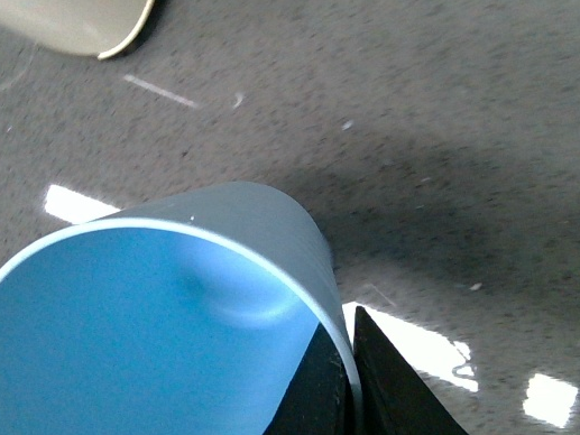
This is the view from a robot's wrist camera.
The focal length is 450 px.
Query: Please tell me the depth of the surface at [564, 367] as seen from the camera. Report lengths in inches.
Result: It's roughly 8.5 in from the lens.
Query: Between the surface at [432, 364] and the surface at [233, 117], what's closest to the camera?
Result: The surface at [432, 364] is closer to the camera.
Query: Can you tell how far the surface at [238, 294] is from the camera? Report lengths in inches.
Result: That's 7.3 in.
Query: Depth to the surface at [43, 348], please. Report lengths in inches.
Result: Around 4.3 in.
